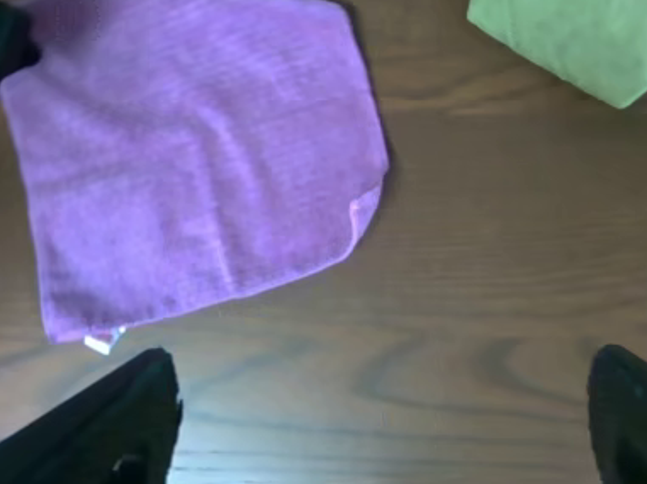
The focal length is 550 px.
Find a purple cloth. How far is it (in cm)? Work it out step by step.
Pixel: (194, 119)
Endpoints: (22, 173), (374, 105)
Apparent size = √((374 - 22)² + (173 - 105)²) = 359 px
Actual size ≈ 29.2 cm
Depth = focal length × actual size / apparent size = 550 × 29.2 / 359 = 44.7 cm
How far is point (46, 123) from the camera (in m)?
0.453
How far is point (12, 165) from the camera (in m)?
0.447
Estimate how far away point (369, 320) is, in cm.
42.4
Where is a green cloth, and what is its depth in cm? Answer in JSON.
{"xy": [578, 0], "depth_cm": 44.7}
